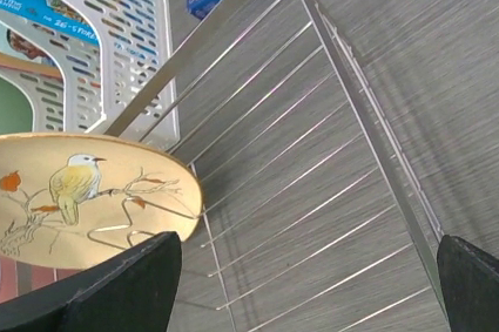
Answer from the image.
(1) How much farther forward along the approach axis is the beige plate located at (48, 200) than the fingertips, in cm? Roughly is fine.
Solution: 16cm
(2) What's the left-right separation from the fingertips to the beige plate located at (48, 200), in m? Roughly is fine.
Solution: 0.22m left
